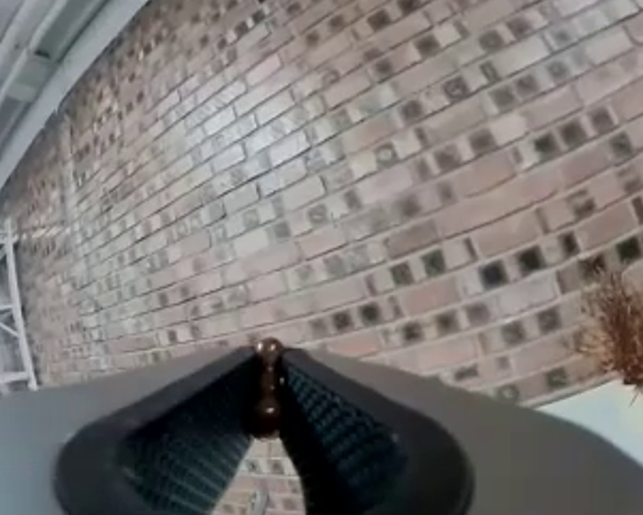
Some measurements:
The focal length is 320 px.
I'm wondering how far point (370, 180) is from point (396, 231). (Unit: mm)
122 millimeters
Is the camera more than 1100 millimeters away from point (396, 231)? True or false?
false
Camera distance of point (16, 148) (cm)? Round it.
152 centimeters
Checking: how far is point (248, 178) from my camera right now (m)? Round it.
0.80 meters
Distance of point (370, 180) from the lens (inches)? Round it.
27 inches
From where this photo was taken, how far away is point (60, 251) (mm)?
1253 millimeters
